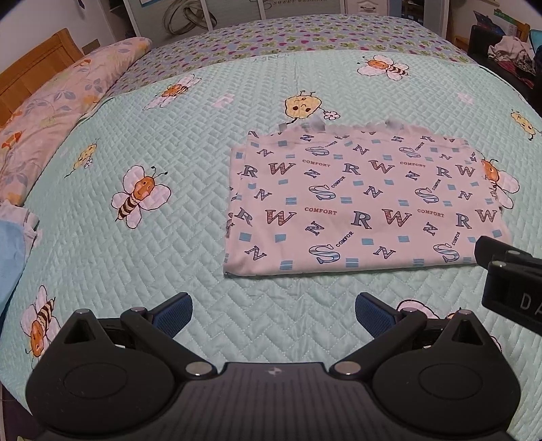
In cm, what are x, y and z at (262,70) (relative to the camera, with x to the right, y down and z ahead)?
(-3.1, -43.7, 57.2)

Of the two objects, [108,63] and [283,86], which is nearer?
[283,86]

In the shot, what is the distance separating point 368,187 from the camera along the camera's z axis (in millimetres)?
310

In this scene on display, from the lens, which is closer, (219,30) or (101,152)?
(101,152)

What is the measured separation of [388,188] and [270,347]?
0.241 m

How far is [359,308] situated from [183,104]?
1.958 feet

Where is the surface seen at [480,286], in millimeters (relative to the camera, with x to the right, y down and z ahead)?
(241, 60, 220)

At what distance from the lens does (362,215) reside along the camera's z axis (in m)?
0.292

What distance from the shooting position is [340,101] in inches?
17.24

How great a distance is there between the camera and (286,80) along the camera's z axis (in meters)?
0.518

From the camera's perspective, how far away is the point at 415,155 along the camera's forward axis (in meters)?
0.326

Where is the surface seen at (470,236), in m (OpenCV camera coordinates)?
(0.245, 0.002, 0.247)

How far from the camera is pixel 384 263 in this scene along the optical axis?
25.4 centimetres

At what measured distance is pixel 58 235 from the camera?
385 mm

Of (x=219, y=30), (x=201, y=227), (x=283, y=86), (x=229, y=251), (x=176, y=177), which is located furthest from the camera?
(x=219, y=30)

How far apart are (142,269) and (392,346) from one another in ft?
1.051

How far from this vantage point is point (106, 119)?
24.35 inches

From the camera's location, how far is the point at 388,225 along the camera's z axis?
0.280m

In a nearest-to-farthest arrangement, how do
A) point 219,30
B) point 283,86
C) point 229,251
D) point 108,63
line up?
point 229,251
point 283,86
point 108,63
point 219,30

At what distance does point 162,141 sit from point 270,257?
35.6 centimetres

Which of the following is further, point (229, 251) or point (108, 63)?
point (108, 63)

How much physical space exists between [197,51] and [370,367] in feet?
3.887

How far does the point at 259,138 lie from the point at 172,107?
317mm
